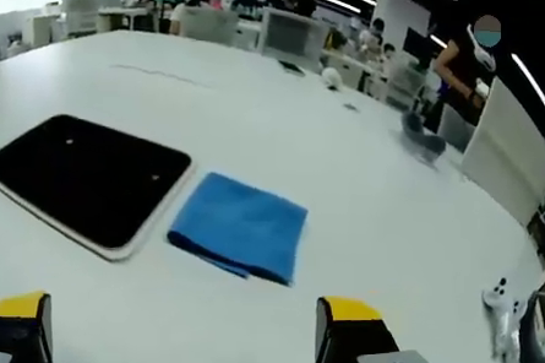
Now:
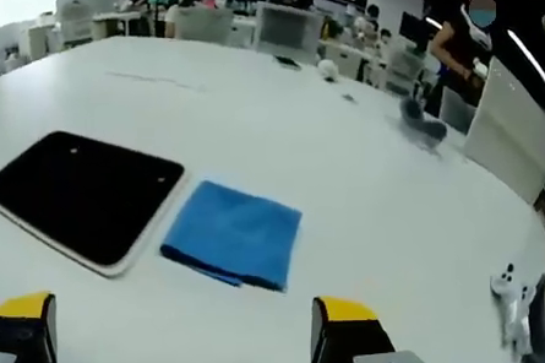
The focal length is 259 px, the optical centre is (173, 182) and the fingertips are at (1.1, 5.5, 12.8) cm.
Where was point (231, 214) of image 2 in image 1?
[238, 207]
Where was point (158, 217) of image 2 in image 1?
[165, 204]
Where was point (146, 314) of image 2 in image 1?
[151, 301]
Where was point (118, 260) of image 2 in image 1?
[123, 244]
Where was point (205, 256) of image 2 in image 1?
[212, 246]
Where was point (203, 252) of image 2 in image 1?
[211, 241]
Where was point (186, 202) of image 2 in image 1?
[193, 192]
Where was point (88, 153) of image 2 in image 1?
[93, 138]
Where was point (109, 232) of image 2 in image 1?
[114, 216]
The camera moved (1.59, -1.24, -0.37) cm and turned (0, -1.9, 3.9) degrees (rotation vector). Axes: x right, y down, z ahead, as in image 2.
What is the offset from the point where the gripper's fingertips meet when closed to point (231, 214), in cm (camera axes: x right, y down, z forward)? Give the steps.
Match in image 1: (238, 207)
Lens distortion: small
Corrected for the turn = (238, 207) rotated by (0, 1.9, -3.9) degrees = (249, 202)
Disparity in x = 249 - 231 = 18 px
Pixels from centre = 249 - 173 = 76 px
Depth = (focal length * move right - pixels from centre * move ahead) / disparity = (259 * 1.59 - 76 * (-0.37)) / 18 = (411.81 - (-28.12)) / 18 = 439.93 / 18 = 24.4 cm
Right of the camera: about 5.6 cm
Down from the camera: about 3.1 cm
Offset = (right, down, depth) - fingertips = (5.6, 3.1, 24.4) - (1.1, 5.5, 12.8) = (4.5, -2.4, 11.6) cm
Between the fingers? no
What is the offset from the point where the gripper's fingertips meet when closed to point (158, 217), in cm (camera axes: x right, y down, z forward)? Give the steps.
Match in image 1: (165, 204)
Lens distortion: small
Corrected for the turn = (165, 204) rotated by (0, 1.9, -3.9) degrees = (175, 204)
Disparity in x = 175 - 158 = 17 px
Pixels from centre = 175 - 173 = 2 px
Depth = (focal length * move right - pixels from centre * move ahead) / disparity = (259 * 1.59 - 2 * (-0.37)) / 17 = (411.81 - (-0.74)) / 17 = 412.55 / 17 = 24.3 cm
Right of the camera = (x - centre x) * depth / focal length = (158 - 173) * 24.3 / 259 = -1.4 cm
Down from the camera = (y - centre y) * depth / focal length = (217 - 182) * 24.3 / 259 = 3.3 cm
Offset = (right, down, depth) - fingertips = (-1.4, 3.3, 24.3) - (1.1, 5.5, 12.8) = (-2.5, -2.2, 11.5) cm
Between the fingers? no
